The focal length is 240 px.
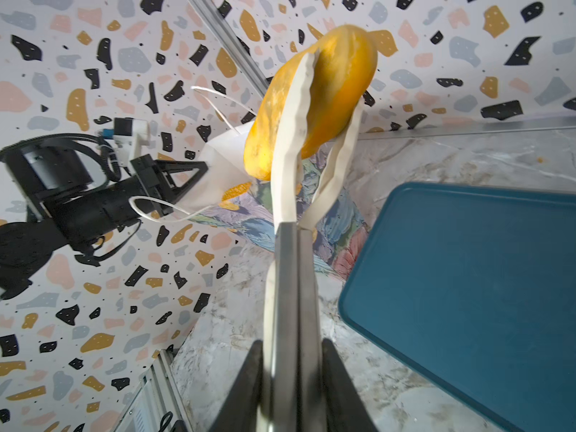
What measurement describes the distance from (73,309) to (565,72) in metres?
0.979

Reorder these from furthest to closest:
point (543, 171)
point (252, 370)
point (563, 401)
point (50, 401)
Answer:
point (50, 401) > point (543, 171) > point (563, 401) > point (252, 370)

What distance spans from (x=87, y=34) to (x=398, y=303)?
2.458 feet

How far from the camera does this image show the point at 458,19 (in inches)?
14.01

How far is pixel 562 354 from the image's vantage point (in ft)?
0.789

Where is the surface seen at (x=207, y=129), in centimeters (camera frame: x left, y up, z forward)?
(21.8, 22.0, 66.2)

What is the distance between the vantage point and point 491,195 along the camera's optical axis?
358 millimetres

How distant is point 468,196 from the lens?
14.98 inches

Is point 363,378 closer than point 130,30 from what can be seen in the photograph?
Yes

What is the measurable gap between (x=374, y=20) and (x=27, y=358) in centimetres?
92.6

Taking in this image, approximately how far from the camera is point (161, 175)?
37.1cm

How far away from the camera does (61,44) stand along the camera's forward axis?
0.478m

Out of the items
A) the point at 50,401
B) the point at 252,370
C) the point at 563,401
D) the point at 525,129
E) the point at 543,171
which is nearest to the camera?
the point at 252,370

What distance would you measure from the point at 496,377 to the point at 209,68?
0.776 meters

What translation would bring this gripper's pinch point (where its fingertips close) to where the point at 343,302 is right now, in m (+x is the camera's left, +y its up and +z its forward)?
(-0.095, -0.088, 0.319)

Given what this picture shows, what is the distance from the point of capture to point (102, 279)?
578mm

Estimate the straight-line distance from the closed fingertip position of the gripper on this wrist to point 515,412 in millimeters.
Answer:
305

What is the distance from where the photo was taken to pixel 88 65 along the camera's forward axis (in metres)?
0.504

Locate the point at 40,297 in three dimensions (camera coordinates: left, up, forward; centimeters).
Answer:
(51.7, -16.0, 51.7)

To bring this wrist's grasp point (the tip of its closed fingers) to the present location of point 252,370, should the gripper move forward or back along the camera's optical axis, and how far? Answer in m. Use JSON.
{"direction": "back", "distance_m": 0.019}

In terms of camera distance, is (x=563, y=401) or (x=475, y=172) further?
(x=475, y=172)

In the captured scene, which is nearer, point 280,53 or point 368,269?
point 368,269

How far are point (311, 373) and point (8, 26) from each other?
71.8 centimetres

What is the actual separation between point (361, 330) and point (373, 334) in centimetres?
1.8

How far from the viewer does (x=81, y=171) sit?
332 millimetres

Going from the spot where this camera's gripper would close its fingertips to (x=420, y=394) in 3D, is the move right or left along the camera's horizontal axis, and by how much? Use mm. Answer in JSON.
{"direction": "right", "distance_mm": 163}

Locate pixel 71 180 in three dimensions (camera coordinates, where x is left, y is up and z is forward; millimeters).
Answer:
(282, 43, 321)
